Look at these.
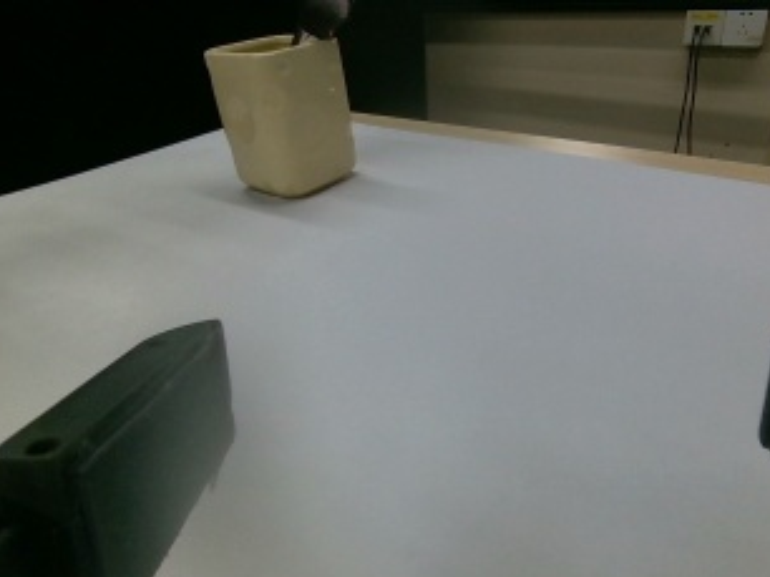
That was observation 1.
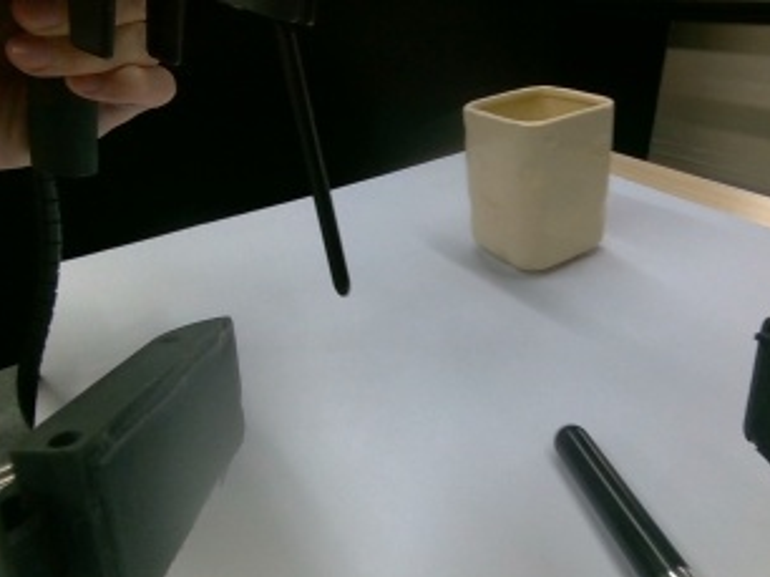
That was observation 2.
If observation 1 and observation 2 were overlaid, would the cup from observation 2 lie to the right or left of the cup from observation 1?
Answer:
right
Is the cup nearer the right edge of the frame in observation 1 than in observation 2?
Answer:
no
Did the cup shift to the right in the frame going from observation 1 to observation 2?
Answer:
yes
